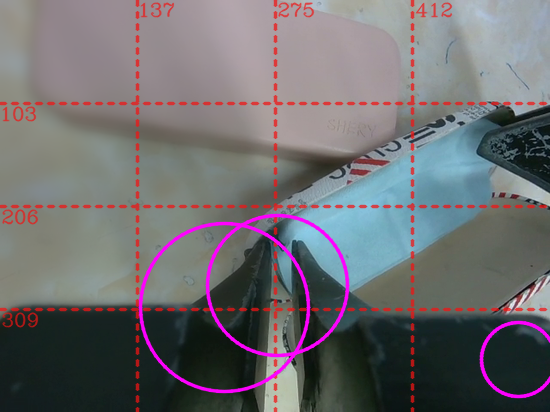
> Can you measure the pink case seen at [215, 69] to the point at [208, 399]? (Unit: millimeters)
132
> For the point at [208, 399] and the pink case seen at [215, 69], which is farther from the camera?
pink case seen at [215, 69]
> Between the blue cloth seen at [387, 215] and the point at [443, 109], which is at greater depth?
point at [443, 109]
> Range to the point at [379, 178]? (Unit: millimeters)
166
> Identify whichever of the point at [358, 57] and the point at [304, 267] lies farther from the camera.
point at [358, 57]
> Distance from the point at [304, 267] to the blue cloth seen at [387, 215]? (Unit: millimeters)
88
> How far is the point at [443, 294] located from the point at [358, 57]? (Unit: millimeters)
128
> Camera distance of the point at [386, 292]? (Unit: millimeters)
182
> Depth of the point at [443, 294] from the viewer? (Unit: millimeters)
173
